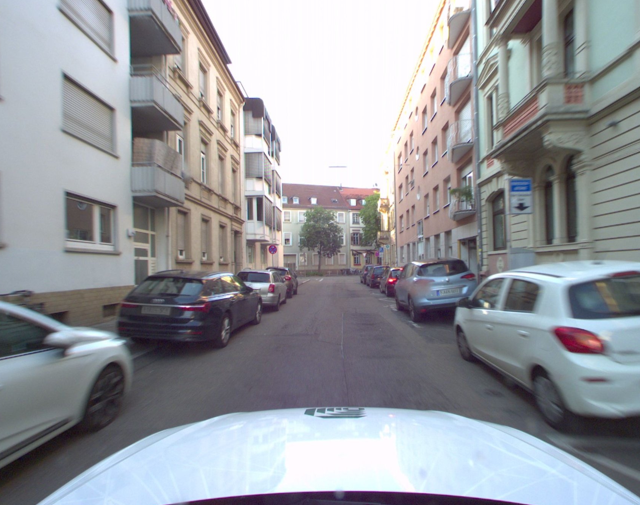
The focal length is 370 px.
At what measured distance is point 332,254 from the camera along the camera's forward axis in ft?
205

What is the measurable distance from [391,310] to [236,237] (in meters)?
13.6

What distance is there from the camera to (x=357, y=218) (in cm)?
6976

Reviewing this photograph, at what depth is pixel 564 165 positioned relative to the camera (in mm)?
9441

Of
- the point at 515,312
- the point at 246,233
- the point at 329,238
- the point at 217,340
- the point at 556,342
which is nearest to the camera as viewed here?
the point at 556,342

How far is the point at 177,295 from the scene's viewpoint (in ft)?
21.6

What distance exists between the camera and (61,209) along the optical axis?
8.41m

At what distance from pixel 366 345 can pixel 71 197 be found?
7669 millimetres

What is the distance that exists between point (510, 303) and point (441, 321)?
501 cm

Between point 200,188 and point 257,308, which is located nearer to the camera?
point 257,308

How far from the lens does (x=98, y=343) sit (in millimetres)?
3643

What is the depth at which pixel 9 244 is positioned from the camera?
23.1 ft

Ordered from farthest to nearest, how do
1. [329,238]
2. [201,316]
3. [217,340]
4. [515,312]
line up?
[329,238], [217,340], [201,316], [515,312]

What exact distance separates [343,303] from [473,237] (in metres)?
6.64

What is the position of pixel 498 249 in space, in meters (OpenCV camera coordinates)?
(6.54, -0.10, 13.32)

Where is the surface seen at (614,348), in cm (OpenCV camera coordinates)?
(247, 79, 298)

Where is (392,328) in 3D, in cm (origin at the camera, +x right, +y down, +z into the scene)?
(172, 178, 858)

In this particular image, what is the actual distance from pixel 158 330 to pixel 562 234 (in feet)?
32.0

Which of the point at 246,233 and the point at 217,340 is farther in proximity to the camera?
the point at 246,233

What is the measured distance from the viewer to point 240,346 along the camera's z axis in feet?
23.3

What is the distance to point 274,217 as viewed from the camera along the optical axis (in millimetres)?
29302

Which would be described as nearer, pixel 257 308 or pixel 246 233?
pixel 257 308

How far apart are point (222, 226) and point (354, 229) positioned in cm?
5073
